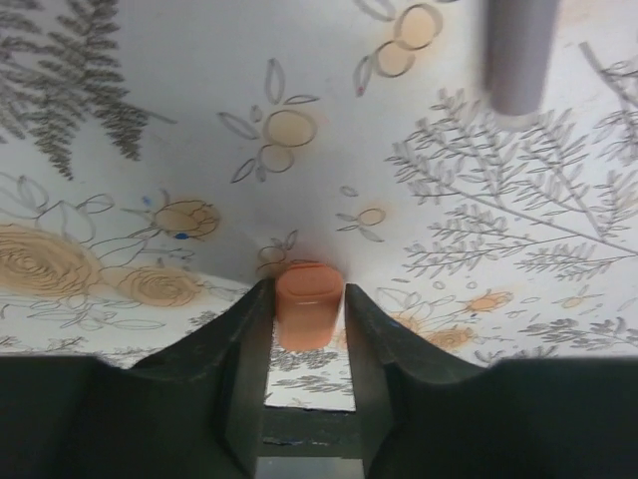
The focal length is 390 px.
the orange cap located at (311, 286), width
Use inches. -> It measures about 0.9 inches.
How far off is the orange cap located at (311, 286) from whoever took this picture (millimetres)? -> The depth is 137 millimetres.
